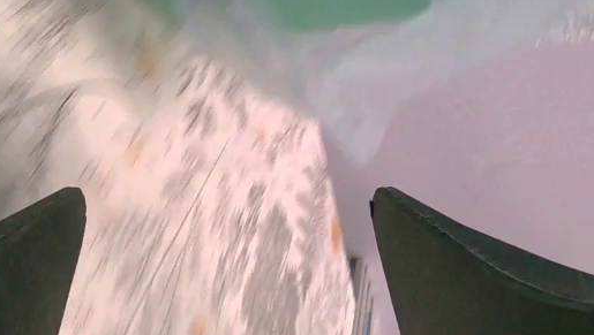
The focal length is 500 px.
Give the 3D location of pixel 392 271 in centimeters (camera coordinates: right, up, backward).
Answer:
(2.5, -2.8, -14.0)

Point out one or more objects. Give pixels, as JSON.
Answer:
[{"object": "bag film", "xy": [461, 21]}]

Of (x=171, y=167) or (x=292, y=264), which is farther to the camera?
(x=292, y=264)

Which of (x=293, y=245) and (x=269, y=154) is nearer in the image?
(x=269, y=154)

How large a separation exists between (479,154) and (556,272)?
0.514 m

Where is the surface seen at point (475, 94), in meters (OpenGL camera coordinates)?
(0.185, 0.077, -0.538)

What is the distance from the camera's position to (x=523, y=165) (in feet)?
1.883

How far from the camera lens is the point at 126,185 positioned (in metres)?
0.184

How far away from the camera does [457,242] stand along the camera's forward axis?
0.102 m

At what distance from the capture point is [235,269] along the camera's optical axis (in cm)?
27.7

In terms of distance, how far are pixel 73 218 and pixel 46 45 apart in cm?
5.7

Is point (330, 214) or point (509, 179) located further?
point (509, 179)

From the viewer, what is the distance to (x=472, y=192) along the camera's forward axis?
0.604 metres

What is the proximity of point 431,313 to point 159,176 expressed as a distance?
0.434ft

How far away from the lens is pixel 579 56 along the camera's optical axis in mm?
500

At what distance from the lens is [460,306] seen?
99 mm

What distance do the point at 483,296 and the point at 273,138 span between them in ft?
0.898

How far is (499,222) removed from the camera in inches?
24.40
